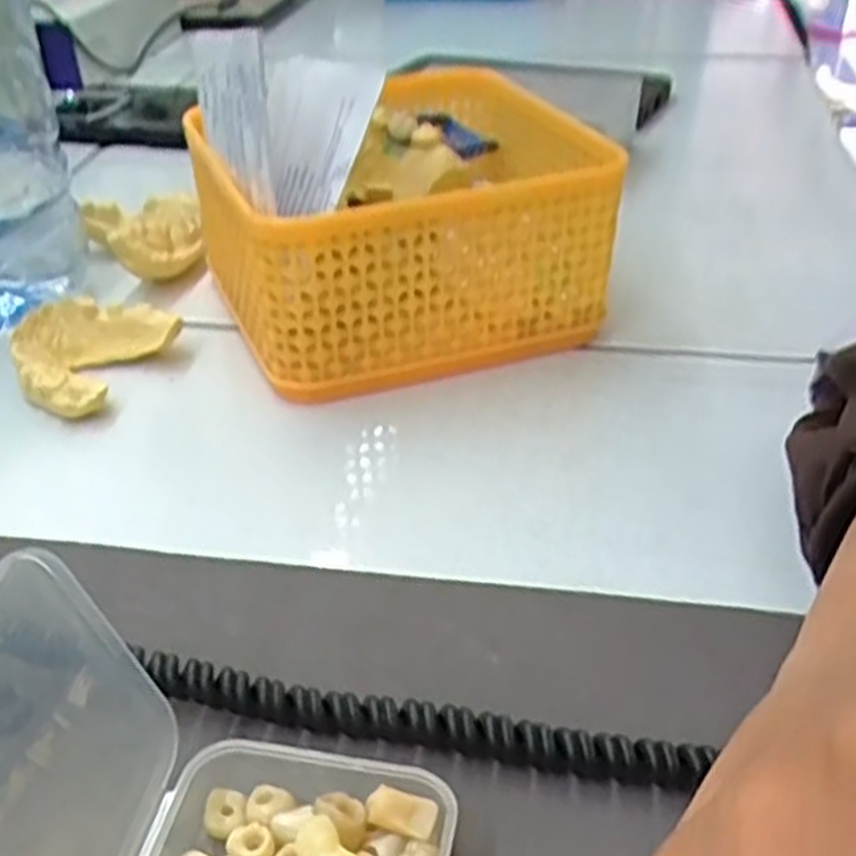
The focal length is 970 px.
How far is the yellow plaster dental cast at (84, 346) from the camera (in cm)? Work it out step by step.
Edge pixels: (11, 333), (179, 332)
Actual span ≈ 6.0 cm
Span in the image = √((179 − 11)² + (333 − 332)²) = 168 px
Distance = focal length × actual span ÷ span in the image = 970 × 6.0 ÷ 168 = 34.6 cm
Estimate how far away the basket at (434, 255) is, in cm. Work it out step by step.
Edge pixels: (190, 160), (628, 160)
Actual span ≈ 16.6 cm
Span in the image = 628 − 190 = 438 px
Distance = focal length × actual span ÷ span in the image = 970 × 16.6 ÷ 438 = 36.8 cm
